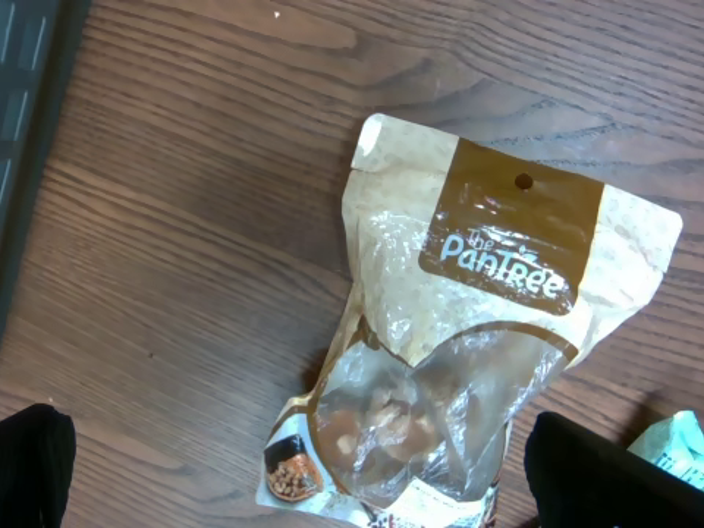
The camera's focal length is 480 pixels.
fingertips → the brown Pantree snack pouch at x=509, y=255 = 15.6 centimetres.
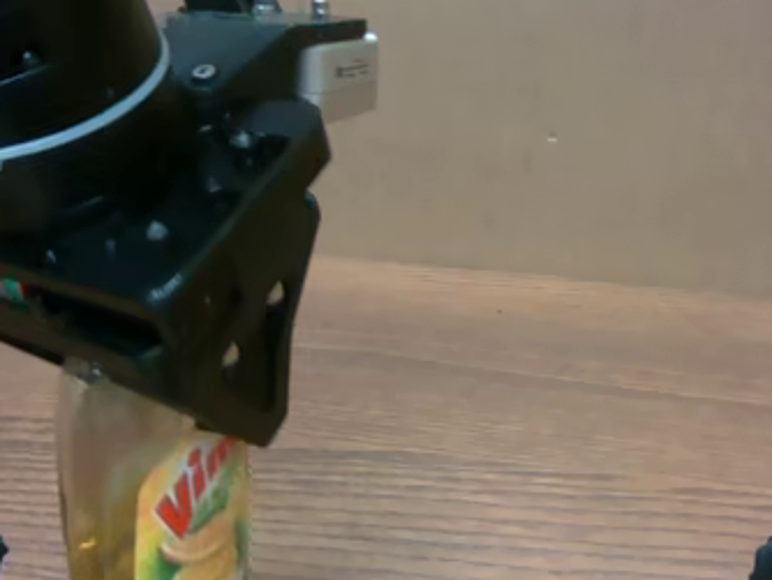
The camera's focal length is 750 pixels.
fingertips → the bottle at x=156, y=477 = 12.3 centimetres.
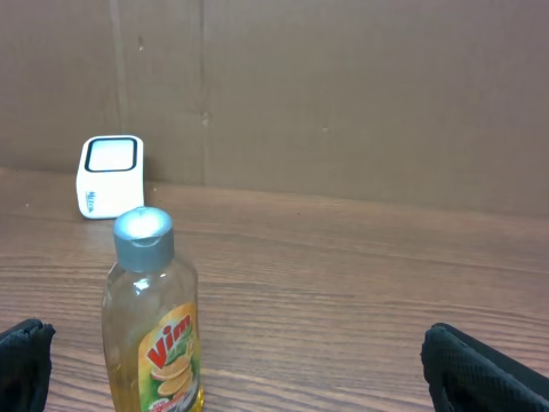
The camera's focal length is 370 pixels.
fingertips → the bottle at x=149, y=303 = 11.6 centimetres.
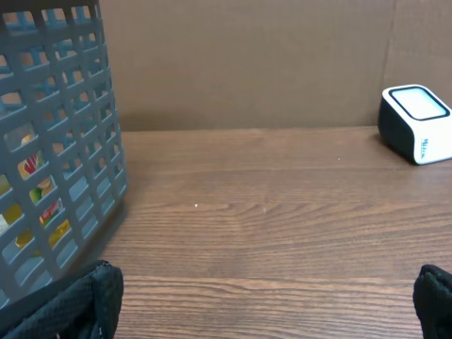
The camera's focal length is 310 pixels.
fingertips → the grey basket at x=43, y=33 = 25.1 centimetres.
